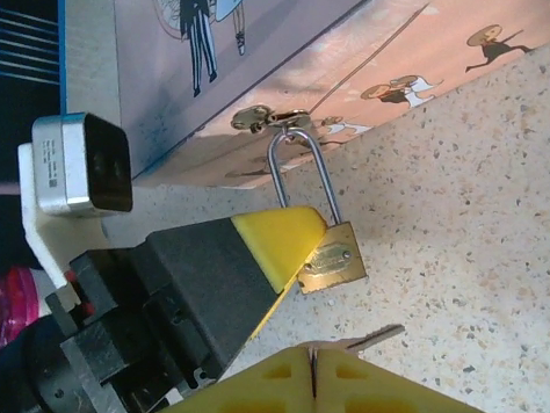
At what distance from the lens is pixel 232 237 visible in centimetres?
17.4

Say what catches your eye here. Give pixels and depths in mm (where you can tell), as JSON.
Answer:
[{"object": "key", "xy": [371, 337]}, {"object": "small brass padlock", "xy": [331, 253], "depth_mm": 190}]

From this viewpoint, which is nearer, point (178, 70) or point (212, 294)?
point (212, 294)

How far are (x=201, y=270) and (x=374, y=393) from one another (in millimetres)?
111

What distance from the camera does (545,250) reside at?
0.166 meters

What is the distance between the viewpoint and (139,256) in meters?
0.183

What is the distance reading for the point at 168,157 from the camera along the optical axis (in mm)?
233

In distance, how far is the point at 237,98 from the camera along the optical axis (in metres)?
0.183

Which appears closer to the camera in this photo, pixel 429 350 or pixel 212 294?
pixel 212 294

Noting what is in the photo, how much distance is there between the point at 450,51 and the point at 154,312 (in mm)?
149

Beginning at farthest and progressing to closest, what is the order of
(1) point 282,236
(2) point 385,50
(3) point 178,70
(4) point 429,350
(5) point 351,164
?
(5) point 351,164 → (3) point 178,70 → (4) point 429,350 → (1) point 282,236 → (2) point 385,50

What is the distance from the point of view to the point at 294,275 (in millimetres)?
173

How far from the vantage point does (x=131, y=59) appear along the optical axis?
0.274 metres

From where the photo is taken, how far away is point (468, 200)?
19.2cm

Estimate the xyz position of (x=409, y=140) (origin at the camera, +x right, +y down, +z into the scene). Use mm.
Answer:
(65, -32, 217)

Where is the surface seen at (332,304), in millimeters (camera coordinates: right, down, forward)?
(33, 56, 256)

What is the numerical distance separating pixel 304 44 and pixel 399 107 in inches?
2.97

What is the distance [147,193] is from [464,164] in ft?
1.118
